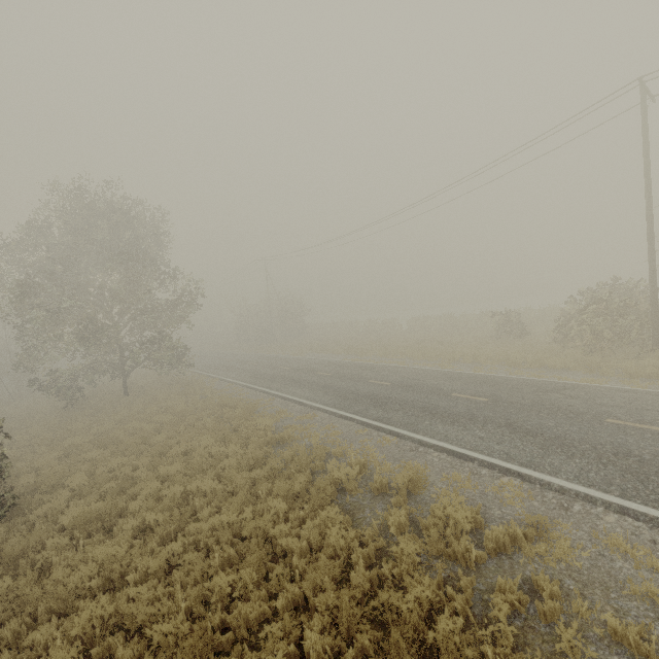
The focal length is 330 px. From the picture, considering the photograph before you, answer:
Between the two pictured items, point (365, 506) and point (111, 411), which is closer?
point (365, 506)

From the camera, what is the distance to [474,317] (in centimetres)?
3341

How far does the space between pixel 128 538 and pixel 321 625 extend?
5267 mm

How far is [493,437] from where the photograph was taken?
31.2 feet

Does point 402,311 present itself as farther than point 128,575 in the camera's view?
Yes

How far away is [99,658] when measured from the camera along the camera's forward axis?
16.8 ft

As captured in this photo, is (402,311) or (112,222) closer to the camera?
(112,222)

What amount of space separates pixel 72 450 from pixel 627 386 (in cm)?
2241

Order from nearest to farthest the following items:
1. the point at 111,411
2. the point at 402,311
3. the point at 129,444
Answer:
the point at 129,444, the point at 111,411, the point at 402,311

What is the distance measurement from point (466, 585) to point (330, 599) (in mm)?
2201

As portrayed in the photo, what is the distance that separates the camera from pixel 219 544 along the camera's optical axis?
738 centimetres

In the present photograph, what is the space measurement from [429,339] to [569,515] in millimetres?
21967

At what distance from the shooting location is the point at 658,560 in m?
5.05

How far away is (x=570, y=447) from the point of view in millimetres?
8336

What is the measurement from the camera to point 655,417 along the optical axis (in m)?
9.10

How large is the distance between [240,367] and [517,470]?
24.1 meters

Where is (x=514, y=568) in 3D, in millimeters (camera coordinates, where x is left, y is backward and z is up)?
(-3059, -5453, -3962)

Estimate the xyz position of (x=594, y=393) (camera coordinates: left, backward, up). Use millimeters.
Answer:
(-9222, -11461, -2238)

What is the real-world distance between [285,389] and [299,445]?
7544 mm

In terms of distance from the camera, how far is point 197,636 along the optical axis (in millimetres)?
4641

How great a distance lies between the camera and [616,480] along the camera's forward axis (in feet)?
22.7

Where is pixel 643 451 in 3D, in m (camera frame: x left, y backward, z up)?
(-7.29, -7.66, -2.84)

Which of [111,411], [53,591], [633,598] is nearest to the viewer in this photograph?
[633,598]
